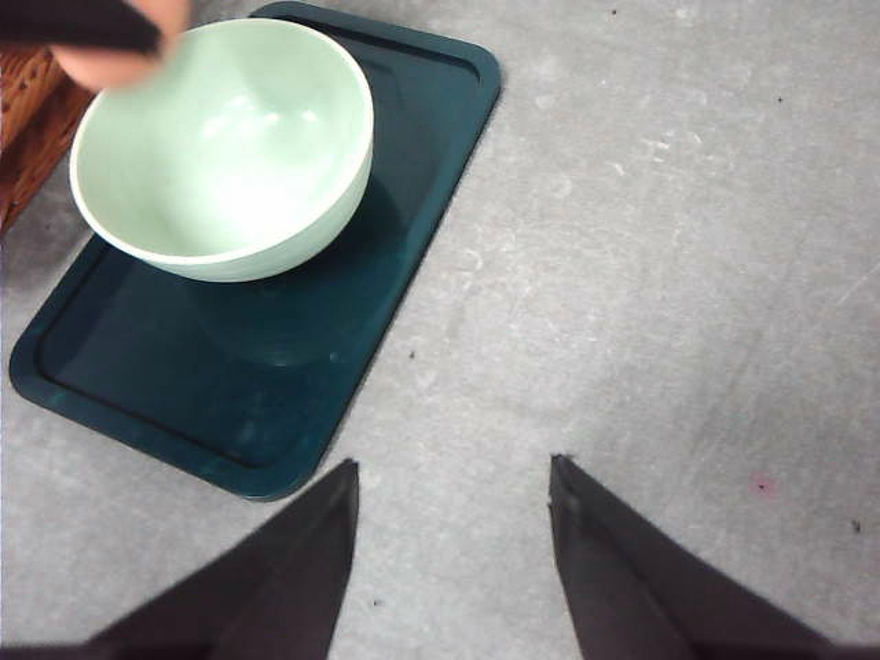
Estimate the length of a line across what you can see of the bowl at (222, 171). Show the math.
True size ≈ 12.5 cm
Edges: (72, 150), (371, 150)
Apparent size = 371 - 72 = 299 px
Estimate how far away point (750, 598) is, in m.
0.075
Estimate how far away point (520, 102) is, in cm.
34.8
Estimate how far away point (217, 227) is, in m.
0.314
